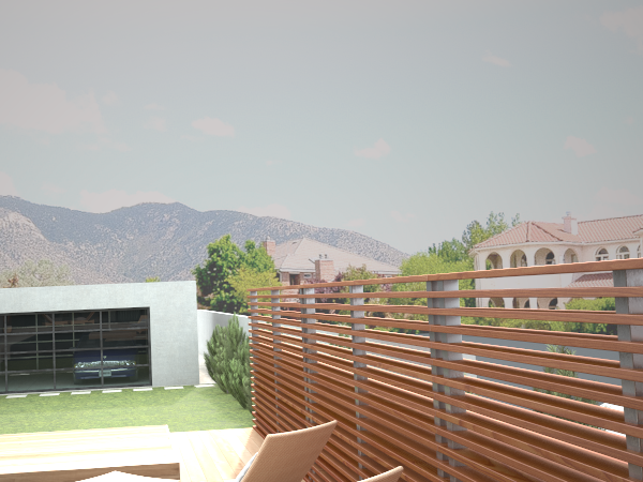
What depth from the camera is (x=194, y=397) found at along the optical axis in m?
21.9

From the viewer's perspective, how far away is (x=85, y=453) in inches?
350

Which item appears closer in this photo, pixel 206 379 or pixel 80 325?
pixel 80 325

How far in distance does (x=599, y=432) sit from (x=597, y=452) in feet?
0.79

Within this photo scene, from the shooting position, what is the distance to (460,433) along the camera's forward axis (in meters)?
4.69

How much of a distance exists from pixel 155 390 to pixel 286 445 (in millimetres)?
18885

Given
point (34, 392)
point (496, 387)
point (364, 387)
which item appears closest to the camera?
point (496, 387)

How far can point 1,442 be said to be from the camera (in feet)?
31.9

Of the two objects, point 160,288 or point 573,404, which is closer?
point 573,404

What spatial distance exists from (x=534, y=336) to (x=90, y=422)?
15.5 meters

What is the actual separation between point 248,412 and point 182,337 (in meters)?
7.19

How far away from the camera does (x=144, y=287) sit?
25.3 meters

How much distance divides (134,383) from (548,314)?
2270cm

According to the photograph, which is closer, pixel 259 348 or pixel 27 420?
pixel 259 348

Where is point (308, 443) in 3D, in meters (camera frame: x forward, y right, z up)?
(6.14, -0.09, -1.30)

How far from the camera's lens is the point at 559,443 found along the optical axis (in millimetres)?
3789

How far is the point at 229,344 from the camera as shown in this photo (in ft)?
69.0

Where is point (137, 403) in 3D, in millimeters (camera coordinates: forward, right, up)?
(21184, -4137, -3654)

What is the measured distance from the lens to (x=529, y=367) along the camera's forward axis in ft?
106

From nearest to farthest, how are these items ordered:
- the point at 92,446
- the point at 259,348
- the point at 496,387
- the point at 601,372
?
the point at 601,372 < the point at 496,387 < the point at 92,446 < the point at 259,348

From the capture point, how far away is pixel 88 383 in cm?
2497

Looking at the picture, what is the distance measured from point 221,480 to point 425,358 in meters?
4.25

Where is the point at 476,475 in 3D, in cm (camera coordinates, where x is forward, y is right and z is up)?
(454, 71, -109)
